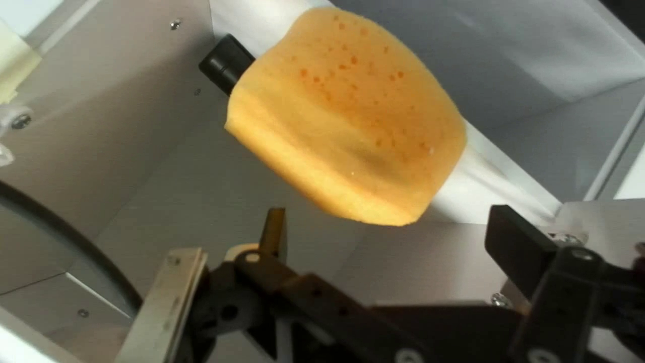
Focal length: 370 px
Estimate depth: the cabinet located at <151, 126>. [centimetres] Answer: 31.1cm
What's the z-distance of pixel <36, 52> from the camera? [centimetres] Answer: 15.4cm
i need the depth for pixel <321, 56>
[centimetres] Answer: 17.0cm
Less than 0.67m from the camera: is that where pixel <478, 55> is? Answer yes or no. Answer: yes
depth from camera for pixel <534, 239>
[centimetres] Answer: 12.5cm
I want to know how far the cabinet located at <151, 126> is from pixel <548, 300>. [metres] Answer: 0.308m
